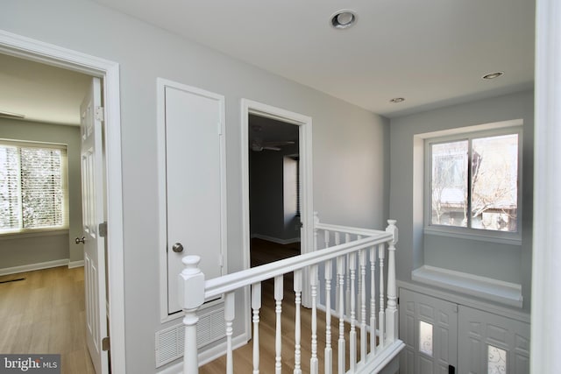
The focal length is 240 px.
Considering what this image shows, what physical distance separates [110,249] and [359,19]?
219cm

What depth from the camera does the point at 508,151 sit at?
323 centimetres

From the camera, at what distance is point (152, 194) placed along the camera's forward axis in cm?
165

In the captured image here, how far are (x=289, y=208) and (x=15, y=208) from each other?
16.2 feet

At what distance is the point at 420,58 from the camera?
6.98 feet

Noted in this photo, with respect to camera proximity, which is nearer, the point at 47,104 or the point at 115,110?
the point at 115,110

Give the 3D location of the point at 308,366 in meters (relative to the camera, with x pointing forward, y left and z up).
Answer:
(1.82, -0.21, -1.34)

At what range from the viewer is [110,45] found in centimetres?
151

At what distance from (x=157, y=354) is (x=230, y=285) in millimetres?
1120

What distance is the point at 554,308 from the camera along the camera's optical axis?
0.62 m

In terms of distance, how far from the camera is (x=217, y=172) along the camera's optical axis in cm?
194

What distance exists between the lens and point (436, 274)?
3.66 m

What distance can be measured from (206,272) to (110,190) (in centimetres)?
88

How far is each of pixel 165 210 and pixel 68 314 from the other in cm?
222

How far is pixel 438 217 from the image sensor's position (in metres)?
3.85

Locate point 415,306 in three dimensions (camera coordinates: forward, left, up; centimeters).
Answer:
(361, -199, -178)

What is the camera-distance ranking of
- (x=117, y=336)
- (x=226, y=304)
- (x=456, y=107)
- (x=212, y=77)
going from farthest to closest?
(x=456, y=107) → (x=212, y=77) → (x=117, y=336) → (x=226, y=304)

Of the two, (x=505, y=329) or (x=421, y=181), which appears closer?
(x=505, y=329)

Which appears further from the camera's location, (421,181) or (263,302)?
(421,181)

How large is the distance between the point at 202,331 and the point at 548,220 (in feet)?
6.63

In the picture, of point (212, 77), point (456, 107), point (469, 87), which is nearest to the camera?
point (212, 77)

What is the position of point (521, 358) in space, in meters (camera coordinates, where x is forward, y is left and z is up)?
(2.86, -2.82, -2.01)

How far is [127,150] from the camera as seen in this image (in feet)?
5.12
